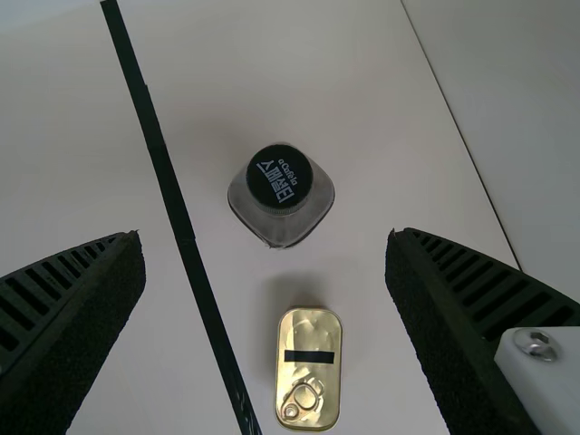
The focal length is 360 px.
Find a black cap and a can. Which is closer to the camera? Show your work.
Black cap: at (278, 172), depth: about 20.5 cm
Can: at (309, 357), depth: about 30.6 cm
Compare the depths: 20.5 < 30.6
Answer: black cap
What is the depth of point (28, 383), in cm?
6.1
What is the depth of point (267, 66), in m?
0.390
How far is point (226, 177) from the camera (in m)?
0.373
